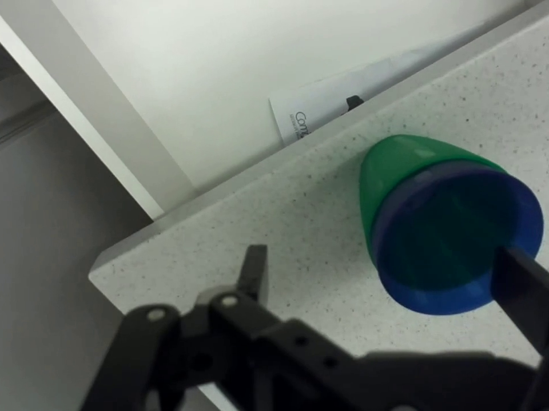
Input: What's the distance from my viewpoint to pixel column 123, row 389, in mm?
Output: approximately 86 mm
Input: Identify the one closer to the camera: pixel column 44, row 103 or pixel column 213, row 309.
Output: pixel column 213, row 309
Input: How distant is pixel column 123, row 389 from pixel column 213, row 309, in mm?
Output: approximately 32 mm
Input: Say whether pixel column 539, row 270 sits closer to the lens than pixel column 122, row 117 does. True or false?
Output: true
